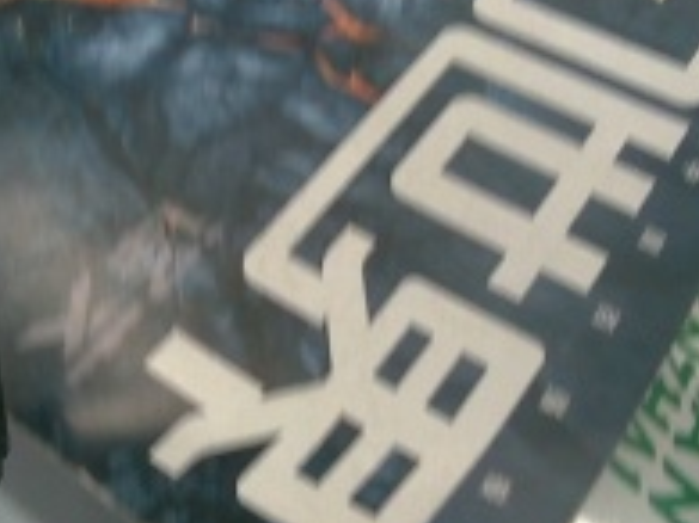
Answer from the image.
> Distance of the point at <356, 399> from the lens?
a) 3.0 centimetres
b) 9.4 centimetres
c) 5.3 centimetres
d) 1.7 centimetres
b
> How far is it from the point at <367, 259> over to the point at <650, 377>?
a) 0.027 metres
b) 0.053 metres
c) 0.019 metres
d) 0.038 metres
d
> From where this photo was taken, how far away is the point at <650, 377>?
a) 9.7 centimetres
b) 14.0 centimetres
a
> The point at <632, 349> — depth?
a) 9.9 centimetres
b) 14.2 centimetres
a
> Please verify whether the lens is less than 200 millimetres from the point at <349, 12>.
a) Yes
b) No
a
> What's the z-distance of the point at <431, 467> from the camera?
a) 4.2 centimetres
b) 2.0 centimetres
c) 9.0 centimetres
c
